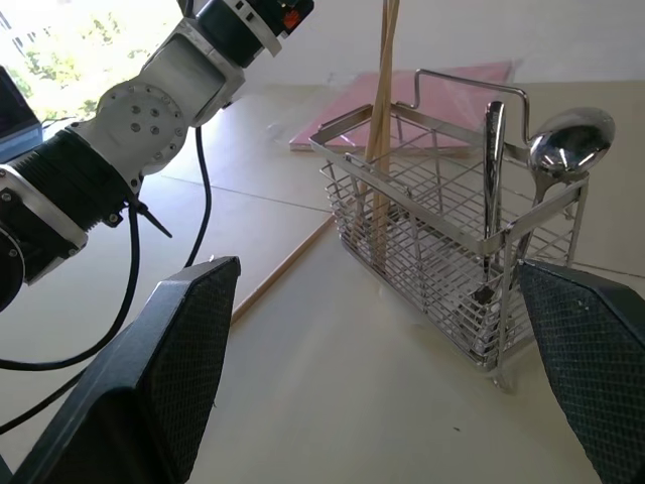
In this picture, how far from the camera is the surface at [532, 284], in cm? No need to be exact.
9 centimeters
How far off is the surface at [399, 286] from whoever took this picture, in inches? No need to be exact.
15 inches
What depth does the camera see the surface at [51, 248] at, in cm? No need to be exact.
23 centimeters
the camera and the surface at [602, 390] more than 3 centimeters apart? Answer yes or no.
yes
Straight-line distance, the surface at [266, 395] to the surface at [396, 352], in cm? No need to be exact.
11 centimeters
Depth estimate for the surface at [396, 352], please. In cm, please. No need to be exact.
33 centimeters
